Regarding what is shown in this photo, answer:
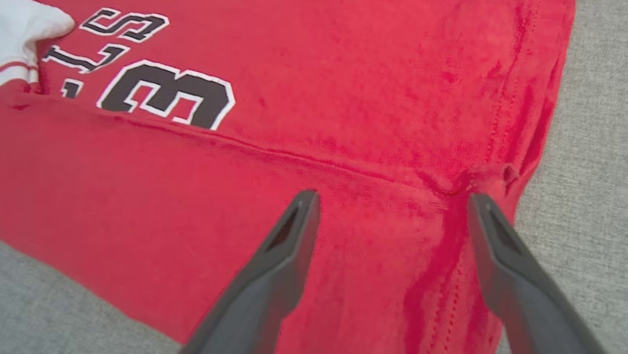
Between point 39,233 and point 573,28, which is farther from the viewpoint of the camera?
point 39,233

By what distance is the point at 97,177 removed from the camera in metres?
0.201

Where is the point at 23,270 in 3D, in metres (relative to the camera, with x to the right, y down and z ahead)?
(-0.141, 0.045, 0.203)

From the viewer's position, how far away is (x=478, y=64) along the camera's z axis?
162 millimetres

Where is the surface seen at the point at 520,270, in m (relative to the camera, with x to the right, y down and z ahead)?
(0.043, 0.020, 0.073)

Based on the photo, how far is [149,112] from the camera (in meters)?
0.211

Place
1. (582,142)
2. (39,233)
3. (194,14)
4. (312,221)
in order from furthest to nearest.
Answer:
(194,14) → (39,233) → (582,142) → (312,221)

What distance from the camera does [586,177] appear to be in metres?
0.129

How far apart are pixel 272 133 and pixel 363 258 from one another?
0.074 meters

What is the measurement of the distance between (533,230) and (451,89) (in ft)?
0.232

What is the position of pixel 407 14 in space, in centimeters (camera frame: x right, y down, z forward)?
(4.9, -8.6, 19.0)

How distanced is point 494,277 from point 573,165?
8.7 centimetres

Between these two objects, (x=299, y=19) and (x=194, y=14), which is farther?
(x=194, y=14)

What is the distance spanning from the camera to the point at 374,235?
14.2 cm

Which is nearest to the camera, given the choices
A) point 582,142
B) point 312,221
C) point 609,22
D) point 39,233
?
point 312,221

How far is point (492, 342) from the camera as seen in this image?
0.375 ft

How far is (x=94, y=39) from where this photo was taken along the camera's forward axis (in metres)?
0.261

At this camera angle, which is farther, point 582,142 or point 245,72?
point 245,72

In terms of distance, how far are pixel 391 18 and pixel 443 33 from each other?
0.031m

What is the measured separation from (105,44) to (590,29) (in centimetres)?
28.0

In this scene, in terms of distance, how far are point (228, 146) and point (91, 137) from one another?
0.083 m

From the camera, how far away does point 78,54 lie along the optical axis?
10.18 inches

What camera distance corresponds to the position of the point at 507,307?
2.90 inches
